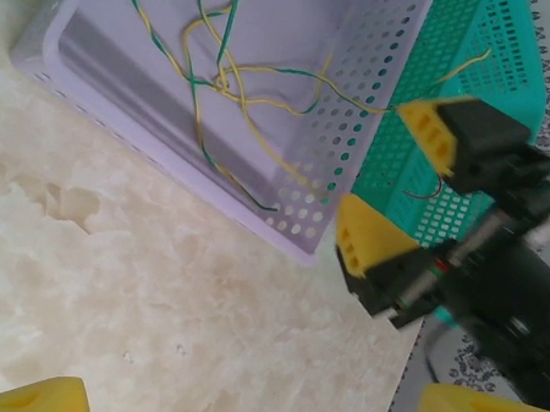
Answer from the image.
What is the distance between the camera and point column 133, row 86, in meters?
It's roughly 0.335 meters from the lens.

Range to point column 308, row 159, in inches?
Around 17.2 inches.

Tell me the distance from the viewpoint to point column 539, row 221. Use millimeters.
Roughly 255 millimeters from the viewpoint.

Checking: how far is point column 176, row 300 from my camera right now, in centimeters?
Roughly 39.2 centimeters from the viewpoint.

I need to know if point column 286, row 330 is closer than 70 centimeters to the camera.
Yep.

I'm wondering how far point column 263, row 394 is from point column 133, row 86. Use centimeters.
They're about 33.2 centimeters apart.

